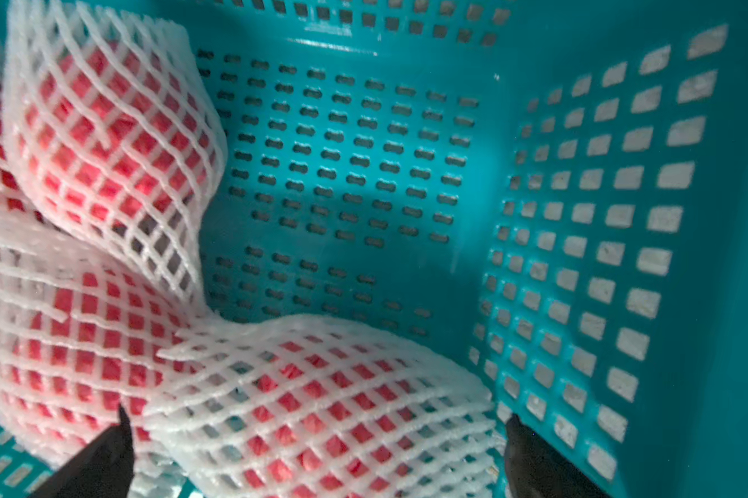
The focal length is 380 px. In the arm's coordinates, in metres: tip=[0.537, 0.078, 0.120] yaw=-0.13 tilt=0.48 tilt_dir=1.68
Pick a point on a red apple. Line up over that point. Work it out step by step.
Red apple: at (310, 389)
Spot straight below the gripper: (334, 398)
Offset right in the picture: about -0.008 m
Offset up in the picture: about 0.002 m
Picture right, in the arm's axes = (cos(yaw), sin(yaw)) = (cos(-0.13), sin(-0.13)) = (0.992, -0.130)
Picture up, in the arm's axes = (-sin(yaw), cos(yaw)) = (0.130, 0.992)
Move = offset right * picture right + offset up * picture up = -0.008 * (0.992, -0.130) + 0.002 * (0.130, 0.992) = (-0.008, 0.003) m
Target = tip + move = (0.537, 0.078) + (-0.008, 0.003) = (0.529, 0.081) m
Distance to move = sqrt((-0.008)^2 + 0.003^2) = 0.009 m
Lined up to begin with (within 0.02 m)? 0.009 < 0.02, so yes
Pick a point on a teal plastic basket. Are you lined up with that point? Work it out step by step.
Teal plastic basket: at (617, 78)
Spot straight below the gripper: (334, 398)
Offset right in the picture: about 0.091 m
Offset up in the picture: about 0.099 m
Picture right, in the arm's axes = (cos(yaw), sin(yaw)) = (cos(-0.13), sin(-0.13)) = (0.992, -0.130)
Picture up, in the arm's axes = (-sin(yaw), cos(yaw)) = (0.130, 0.992)
Move = offset right * picture right + offset up * picture up = 0.091 * (0.992, -0.130) + 0.099 * (0.130, 0.992) = (0.103, 0.086) m
Target = tip + move = (0.537, 0.078) + (0.103, 0.086) = (0.640, 0.164) m
Distance to move = sqrt(0.103^2 + 0.086^2) = 0.134 m
Lined up (within 0.02 m)? 0.134 >= 0.02, so no
